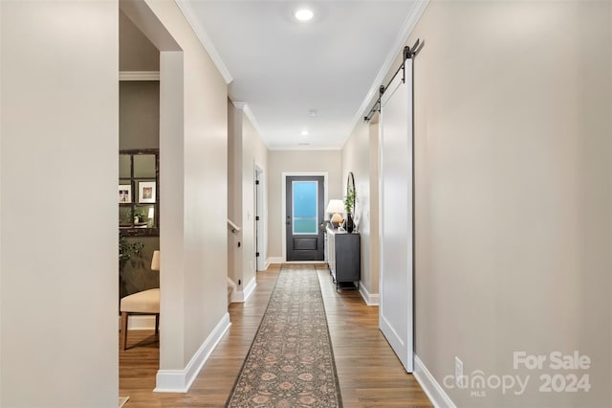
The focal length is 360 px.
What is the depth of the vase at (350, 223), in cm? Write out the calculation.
Endpoints: (350, 213), (349, 233)
True size: about 30.2 cm
Size in the image = sqrt((350 - 349)^2 + (233 - 213)^2) = 20 px
Distance from the camera = focal length * true size / size in the image = 360 * 30.2 / 20 = 543.6 cm
